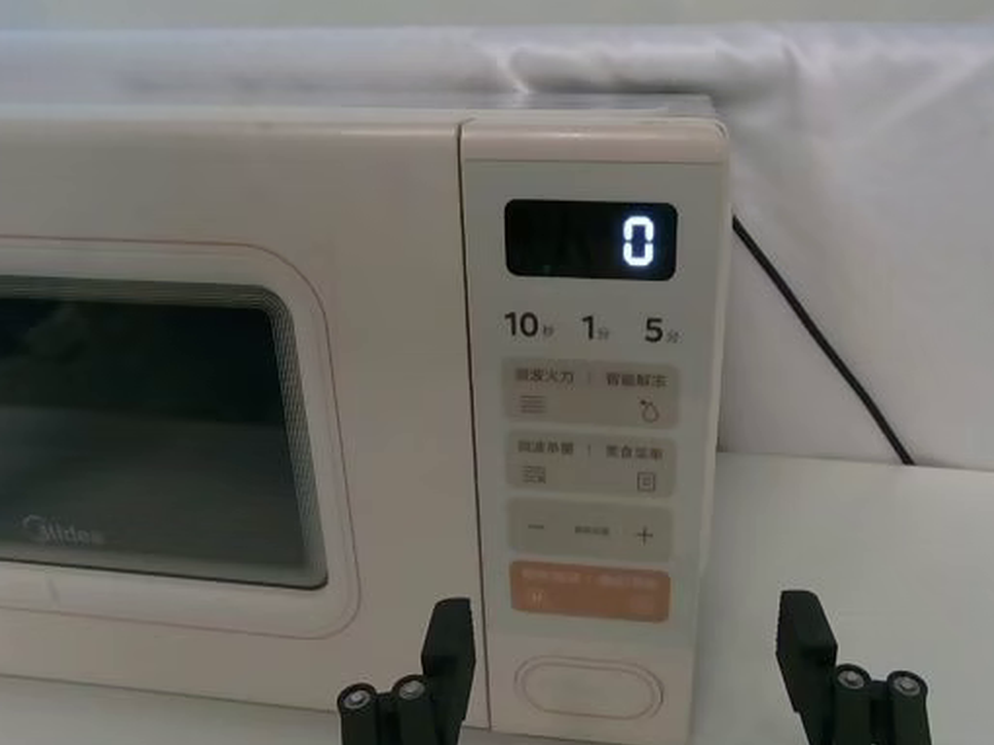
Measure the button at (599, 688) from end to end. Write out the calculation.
Actual span ~ 5.5 cm
Edges: (517, 682), (660, 694)
Span in pixels = sqrt((660 - 517)**2 + (694 - 682)**2) = 144 px
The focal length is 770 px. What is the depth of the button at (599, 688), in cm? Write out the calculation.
Distance = focal length * actual span / span in pixels = 770 * 5.5 / 144 = 29.4 cm
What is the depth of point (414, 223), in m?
0.235
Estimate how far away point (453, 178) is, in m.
0.228
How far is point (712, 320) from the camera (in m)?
0.234
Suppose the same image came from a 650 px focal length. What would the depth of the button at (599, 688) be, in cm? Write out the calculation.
Distance = focal length * actual span / span in pixels = 650 * 5.5 / 144 = 24.8 cm
